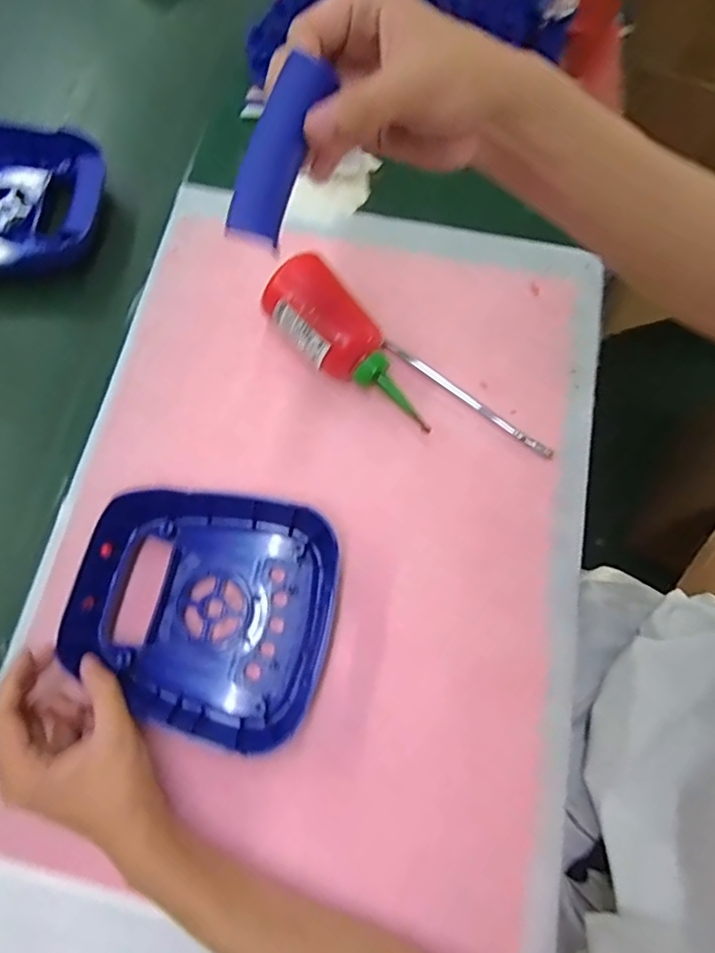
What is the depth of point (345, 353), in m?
0.429
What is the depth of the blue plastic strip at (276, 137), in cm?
25.9
